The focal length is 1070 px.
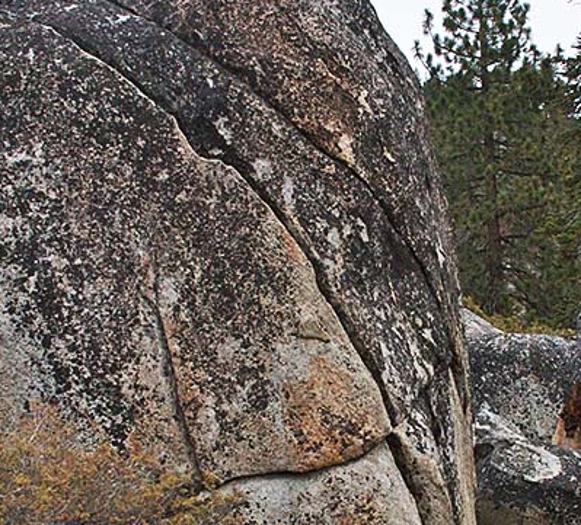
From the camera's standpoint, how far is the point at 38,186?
566 centimetres

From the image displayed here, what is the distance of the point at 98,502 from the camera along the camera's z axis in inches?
187

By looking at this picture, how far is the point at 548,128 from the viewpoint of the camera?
24.4 metres

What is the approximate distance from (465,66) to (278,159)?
19.5 m

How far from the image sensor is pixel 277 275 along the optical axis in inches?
221

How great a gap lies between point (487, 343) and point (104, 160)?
831cm

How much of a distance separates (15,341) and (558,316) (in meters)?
20.4

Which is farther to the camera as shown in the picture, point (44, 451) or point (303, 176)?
point (303, 176)

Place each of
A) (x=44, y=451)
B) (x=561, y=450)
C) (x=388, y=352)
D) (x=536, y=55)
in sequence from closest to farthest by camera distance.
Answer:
(x=44, y=451)
(x=388, y=352)
(x=561, y=450)
(x=536, y=55)

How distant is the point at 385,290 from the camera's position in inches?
235

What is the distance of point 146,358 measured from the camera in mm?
5525

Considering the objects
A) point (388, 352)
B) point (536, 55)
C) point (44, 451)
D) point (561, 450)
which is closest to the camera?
point (44, 451)

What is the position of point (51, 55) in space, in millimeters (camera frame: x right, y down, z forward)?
(-1294, -1113, 5982)

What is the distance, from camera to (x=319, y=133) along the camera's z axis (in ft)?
19.7

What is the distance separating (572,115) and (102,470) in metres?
25.4

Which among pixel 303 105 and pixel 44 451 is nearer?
pixel 44 451

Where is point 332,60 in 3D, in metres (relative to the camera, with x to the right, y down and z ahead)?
(0.24, -1.14, 6.25)

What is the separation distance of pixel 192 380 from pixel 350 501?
103 centimetres

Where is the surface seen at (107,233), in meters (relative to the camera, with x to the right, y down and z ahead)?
(-0.95, -0.15, 5.63)

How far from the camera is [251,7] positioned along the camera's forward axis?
20.5 feet

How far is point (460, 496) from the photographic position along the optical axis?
6203 millimetres

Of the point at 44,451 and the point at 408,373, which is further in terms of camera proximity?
the point at 408,373

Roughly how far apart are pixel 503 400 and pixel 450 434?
6.61 metres
